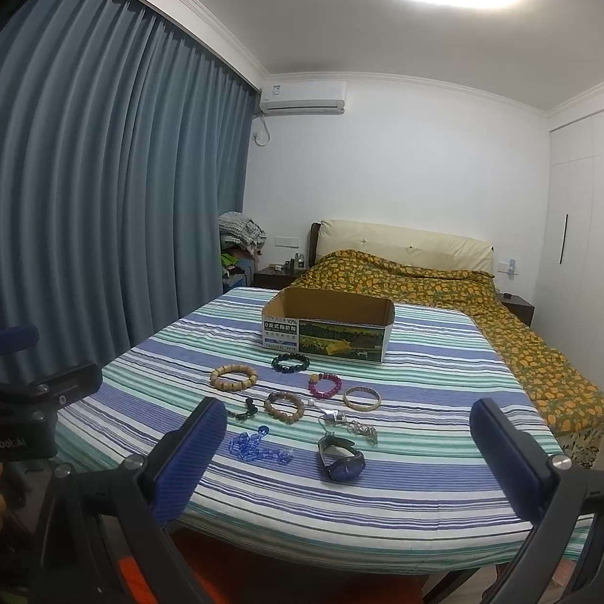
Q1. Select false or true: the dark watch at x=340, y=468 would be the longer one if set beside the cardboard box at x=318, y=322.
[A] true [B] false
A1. [B] false

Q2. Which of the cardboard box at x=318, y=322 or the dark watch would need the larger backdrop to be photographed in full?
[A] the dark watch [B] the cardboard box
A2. [B] the cardboard box

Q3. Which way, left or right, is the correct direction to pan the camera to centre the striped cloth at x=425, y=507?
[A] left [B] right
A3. [B] right

